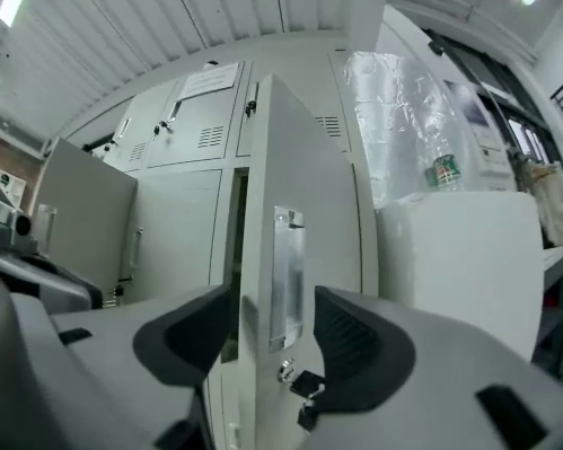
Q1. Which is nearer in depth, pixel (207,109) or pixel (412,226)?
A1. pixel (412,226)

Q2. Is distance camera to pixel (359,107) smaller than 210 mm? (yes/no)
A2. No.

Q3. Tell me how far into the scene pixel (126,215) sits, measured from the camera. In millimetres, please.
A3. 376

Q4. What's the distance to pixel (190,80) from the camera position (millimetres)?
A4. 454

